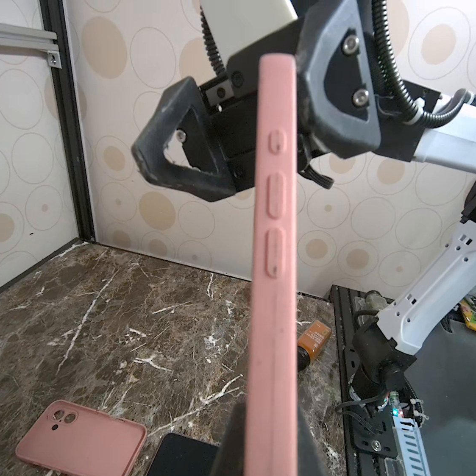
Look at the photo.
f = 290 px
### Is the pink silicone case at 271,438 to the right of the pink phone case at 90,447 or to the left of it, in the image?
right

### Look at the pink phone case at 90,447. Is the pink silicone case at 271,438 farther from the camera than that, or closer?
closer

